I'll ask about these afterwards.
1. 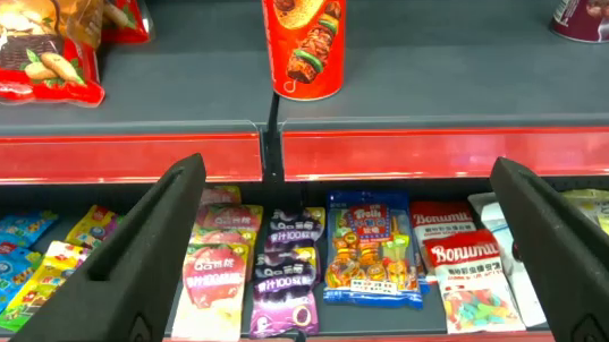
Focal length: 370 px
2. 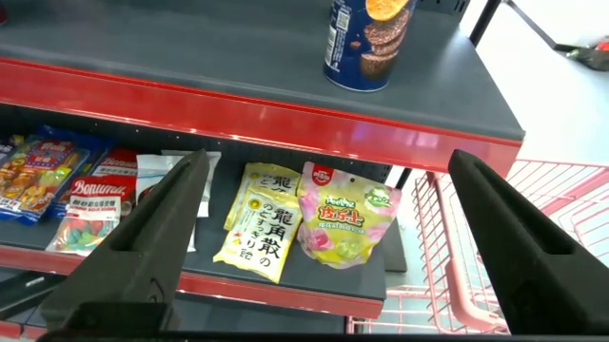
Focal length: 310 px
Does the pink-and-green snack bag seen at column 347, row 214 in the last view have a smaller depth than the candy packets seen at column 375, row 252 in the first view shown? Yes.
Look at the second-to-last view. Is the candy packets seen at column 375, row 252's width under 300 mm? Yes.
